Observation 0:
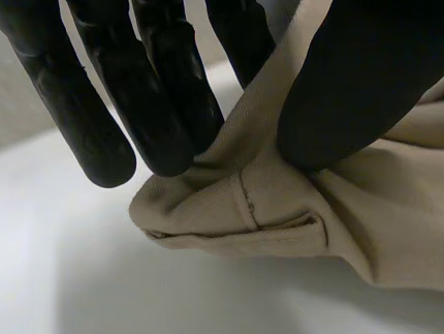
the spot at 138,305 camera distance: 14.7 cm
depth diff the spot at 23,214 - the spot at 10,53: -20.3 cm
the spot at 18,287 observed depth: 18.5 cm
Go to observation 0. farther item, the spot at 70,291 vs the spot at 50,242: the spot at 50,242
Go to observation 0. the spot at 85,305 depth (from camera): 15.7 cm
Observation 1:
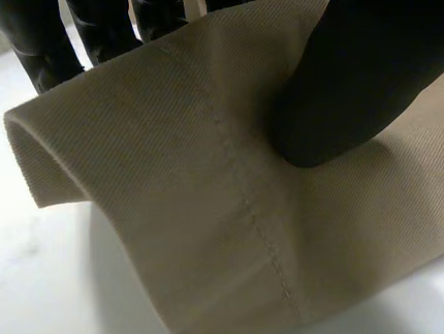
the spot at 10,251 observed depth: 18.9 cm
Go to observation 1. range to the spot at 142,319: 13.7 cm
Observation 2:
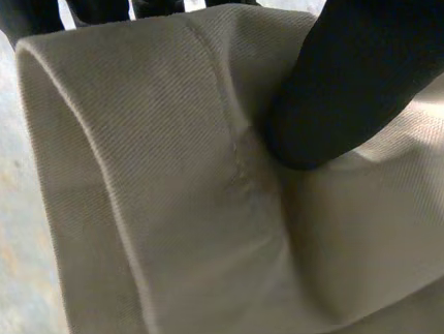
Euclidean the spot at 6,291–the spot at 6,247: 7.6 cm
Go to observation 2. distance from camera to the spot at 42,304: 70.2 cm
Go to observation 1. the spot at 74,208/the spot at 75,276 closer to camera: the spot at 75,276
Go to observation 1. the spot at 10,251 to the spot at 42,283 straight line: 3.8 cm
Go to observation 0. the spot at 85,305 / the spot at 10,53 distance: 41.3 cm
